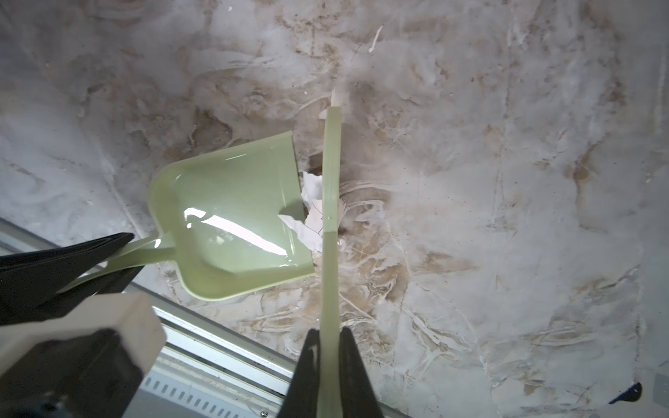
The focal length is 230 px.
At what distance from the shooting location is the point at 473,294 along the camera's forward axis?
25.4 centimetres

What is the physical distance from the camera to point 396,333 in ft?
0.892

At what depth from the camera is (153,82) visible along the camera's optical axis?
19.1cm

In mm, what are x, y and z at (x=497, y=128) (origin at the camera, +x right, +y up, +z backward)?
(144, 63, -201)

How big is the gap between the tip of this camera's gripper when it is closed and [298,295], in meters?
0.169

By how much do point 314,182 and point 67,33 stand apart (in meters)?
0.217

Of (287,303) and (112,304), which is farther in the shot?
(287,303)

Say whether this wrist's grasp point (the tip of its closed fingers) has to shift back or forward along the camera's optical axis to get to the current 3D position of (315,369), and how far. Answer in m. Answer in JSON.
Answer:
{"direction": "back", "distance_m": 0.023}

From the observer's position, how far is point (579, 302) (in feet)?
0.844

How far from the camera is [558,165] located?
21.0 centimetres

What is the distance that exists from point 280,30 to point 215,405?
410mm

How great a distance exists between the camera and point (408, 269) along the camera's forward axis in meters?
0.245

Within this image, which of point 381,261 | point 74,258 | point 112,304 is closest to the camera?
point 112,304

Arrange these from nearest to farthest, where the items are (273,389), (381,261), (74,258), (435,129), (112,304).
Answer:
(112,304) < (74,258) < (435,129) < (381,261) < (273,389)

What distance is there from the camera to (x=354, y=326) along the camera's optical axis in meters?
0.269

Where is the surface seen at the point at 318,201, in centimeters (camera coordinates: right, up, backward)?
(-1.0, 0.5, -21.2)

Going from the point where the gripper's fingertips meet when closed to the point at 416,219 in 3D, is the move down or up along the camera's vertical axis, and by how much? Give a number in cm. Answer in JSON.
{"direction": "up", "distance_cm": 3.9}

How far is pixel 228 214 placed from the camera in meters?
0.213

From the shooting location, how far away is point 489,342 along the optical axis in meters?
0.275

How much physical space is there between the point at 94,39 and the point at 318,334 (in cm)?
26.1

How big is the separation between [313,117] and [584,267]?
1.021 feet

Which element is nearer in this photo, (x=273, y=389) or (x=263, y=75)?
(x=263, y=75)

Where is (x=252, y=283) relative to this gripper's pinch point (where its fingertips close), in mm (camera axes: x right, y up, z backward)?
(-75, -20, -136)

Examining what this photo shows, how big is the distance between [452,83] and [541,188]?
0.418ft

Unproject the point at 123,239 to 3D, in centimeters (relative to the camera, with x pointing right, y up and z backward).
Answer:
(-15.5, -2.3, -17.7)

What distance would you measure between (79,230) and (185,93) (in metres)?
0.175

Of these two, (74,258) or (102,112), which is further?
(102,112)
